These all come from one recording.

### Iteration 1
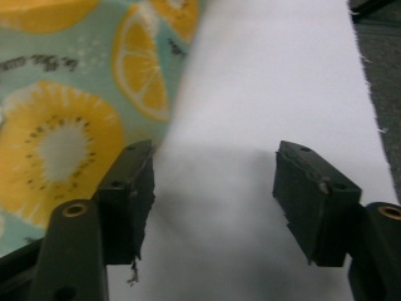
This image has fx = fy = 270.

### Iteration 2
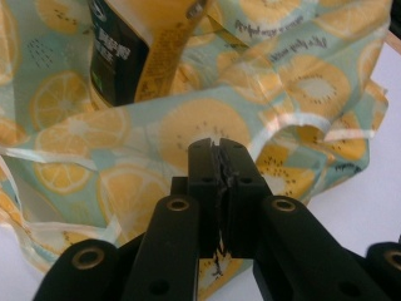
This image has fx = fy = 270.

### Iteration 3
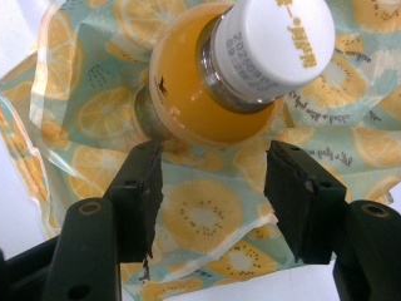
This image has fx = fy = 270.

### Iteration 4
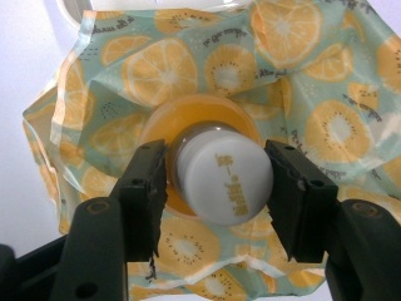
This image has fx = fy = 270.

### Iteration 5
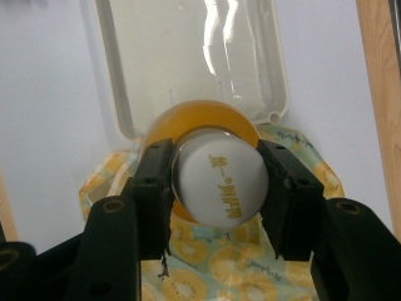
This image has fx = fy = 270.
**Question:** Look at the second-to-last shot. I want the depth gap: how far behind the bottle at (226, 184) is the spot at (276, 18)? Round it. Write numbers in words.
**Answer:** Ten centimetres.

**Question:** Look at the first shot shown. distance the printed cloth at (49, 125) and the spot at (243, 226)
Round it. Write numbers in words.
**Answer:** Eight centimetres.

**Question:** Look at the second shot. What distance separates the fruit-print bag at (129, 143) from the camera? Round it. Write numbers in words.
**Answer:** Thirteen centimetres.

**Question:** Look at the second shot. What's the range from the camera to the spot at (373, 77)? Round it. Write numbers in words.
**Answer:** Thirty-one centimetres.

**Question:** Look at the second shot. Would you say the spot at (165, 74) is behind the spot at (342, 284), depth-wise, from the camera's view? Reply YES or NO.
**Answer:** YES.

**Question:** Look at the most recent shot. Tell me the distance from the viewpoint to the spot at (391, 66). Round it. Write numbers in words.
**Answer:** Forty-two centimetres.

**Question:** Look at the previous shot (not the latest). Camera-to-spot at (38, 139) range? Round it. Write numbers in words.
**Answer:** Nineteen centimetres.

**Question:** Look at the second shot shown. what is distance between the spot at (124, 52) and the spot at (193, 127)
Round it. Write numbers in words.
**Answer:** Five centimetres.

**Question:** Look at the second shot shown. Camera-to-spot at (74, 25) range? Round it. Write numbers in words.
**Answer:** Fifteen centimetres.

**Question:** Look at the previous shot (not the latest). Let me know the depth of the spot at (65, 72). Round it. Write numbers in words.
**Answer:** Sixteen centimetres.

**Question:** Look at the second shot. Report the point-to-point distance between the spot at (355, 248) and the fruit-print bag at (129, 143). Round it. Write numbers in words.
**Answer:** Twenty centimetres.

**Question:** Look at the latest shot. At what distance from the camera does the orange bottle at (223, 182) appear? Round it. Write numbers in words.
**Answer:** Nine centimetres.

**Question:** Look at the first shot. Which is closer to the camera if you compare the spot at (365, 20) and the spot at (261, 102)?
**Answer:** The spot at (261, 102).

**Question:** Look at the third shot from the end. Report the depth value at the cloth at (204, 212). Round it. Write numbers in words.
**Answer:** Seventeen centimetres.

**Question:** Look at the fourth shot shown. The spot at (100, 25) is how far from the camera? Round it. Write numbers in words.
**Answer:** Sixteen centimetres.

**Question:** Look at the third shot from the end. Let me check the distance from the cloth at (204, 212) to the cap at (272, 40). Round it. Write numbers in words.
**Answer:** Twelve centimetres.

